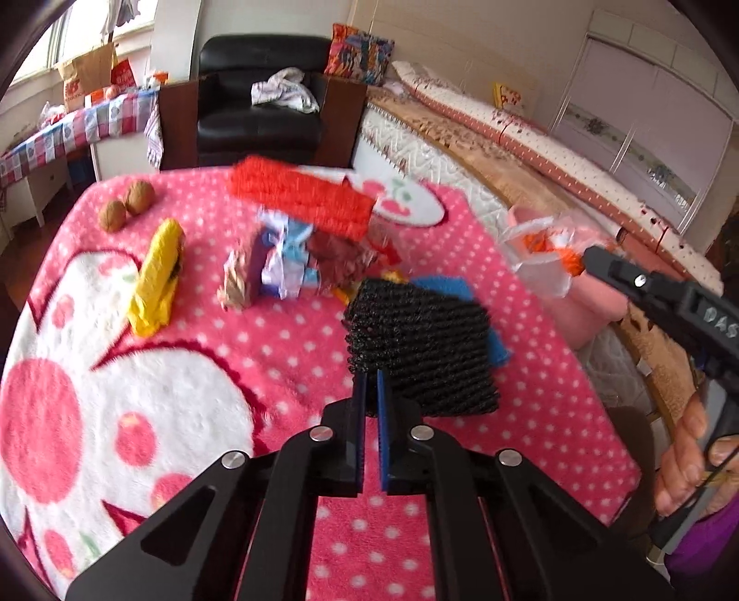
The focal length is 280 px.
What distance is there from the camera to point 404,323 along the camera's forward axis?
0.152m

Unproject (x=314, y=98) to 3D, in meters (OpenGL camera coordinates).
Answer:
(-0.263, 0.971, -1.062)

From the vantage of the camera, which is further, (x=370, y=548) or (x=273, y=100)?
(x=273, y=100)

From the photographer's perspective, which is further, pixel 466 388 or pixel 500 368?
pixel 500 368

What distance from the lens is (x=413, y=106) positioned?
0.998 m

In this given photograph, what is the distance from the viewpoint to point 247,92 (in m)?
1.055

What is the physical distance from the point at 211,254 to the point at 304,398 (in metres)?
0.141

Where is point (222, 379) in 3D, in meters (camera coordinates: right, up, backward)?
(-0.085, -0.042, -0.143)

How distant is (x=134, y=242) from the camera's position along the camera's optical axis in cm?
18.7

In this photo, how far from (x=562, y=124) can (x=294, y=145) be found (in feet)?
9.175

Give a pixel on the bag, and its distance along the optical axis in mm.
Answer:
[545, 257], 144 mm

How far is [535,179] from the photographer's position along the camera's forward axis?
61.2cm

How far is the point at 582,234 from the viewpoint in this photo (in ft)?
0.445

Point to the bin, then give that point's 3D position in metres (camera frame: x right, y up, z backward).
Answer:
(582, 307), at (0.230, -0.002, -0.248)

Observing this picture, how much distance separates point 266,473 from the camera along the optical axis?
6.7 centimetres

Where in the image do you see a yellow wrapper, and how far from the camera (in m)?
[156, 277], 0.149 m

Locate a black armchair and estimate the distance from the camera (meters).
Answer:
(231,127), 0.893 meters

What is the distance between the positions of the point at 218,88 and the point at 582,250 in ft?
5.309

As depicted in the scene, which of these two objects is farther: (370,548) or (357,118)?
(357,118)

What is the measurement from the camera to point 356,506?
115 millimetres

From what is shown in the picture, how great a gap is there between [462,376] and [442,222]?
8.57 inches
